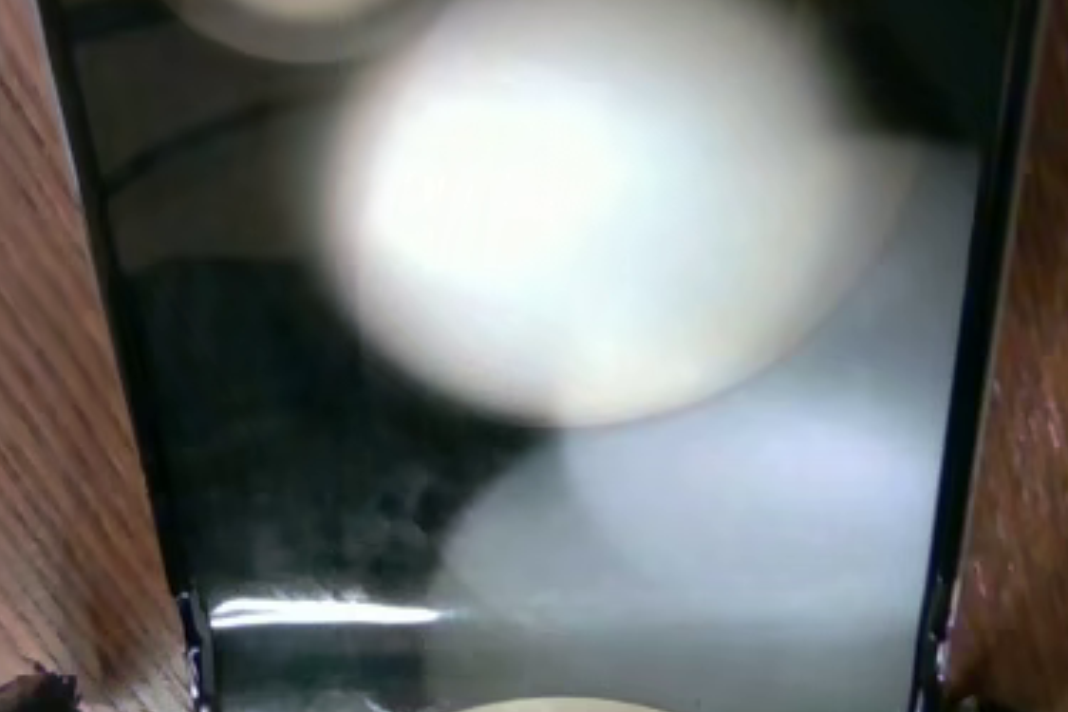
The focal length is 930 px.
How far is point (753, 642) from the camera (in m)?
0.085
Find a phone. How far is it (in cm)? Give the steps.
Location: (482, 525)
Endpoints: (132, 412), (978, 412)
Size in the image = 978 - 132 = 846 px
Physical size ~ 7.1 cm
Depth = focal length * physical size / size in the image = 930 * 7.1 / 846 = 7.8 cm
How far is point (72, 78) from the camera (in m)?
0.069
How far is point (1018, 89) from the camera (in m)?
0.069
